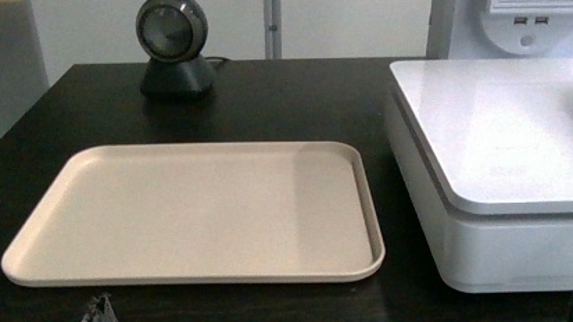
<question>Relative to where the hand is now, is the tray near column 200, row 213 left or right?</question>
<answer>left</answer>
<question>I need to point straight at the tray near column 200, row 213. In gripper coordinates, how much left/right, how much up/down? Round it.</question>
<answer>left: 9 centimeters and down: 21 centimeters</answer>
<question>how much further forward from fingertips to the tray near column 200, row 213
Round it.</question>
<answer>35 centimeters</answer>
